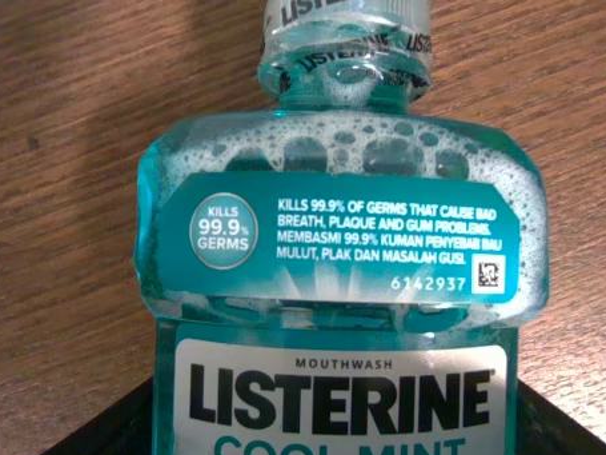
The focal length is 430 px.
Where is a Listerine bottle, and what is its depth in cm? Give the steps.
Location: (342, 255)
Edge pixels: (137, 240), (546, 240)
Size in pixels = 546 - 137 = 409 px
Actual size ~ 6.5 cm
Depth = focal length * actual size / size in pixels = 430 * 6.5 / 409 = 6.8 cm
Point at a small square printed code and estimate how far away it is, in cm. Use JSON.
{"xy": [488, 264], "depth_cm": 6.6}
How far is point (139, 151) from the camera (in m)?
0.106
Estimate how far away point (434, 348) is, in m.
0.066
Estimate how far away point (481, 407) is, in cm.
6.8
